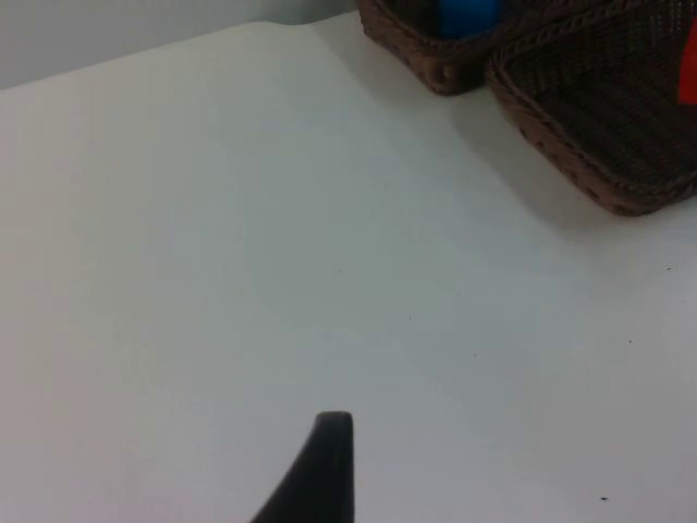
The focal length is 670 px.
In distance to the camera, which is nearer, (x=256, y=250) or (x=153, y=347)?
(x=153, y=347)

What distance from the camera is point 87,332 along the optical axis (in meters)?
0.483

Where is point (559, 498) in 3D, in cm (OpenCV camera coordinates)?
(12.2, 13.3, 39.8)

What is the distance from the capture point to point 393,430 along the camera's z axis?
0.427 metres

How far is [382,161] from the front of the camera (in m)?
0.566

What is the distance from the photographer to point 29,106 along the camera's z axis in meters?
0.633

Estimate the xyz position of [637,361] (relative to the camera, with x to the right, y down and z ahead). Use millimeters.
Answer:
(189, 58, 446)

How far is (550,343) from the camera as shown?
45.7 centimetres

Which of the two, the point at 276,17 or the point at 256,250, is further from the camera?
the point at 276,17

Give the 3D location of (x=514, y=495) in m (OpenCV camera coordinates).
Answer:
(0.096, 0.132, 0.401)

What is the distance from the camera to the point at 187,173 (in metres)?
0.570

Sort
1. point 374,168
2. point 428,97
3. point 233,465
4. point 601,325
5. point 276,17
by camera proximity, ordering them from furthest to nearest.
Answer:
point 276,17
point 428,97
point 374,168
point 601,325
point 233,465

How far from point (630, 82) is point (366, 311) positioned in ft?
1.042

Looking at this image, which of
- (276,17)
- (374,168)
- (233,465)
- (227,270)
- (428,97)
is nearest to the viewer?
(233,465)

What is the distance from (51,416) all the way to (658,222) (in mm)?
455

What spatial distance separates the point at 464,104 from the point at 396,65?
83 mm

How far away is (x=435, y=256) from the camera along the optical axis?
0.505 metres

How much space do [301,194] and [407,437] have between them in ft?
0.736

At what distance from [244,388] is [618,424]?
0.241 m

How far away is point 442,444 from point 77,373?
25.3 centimetres

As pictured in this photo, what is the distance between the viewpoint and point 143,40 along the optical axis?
661 millimetres

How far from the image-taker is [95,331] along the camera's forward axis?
48.3 cm

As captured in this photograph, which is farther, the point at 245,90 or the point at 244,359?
the point at 245,90
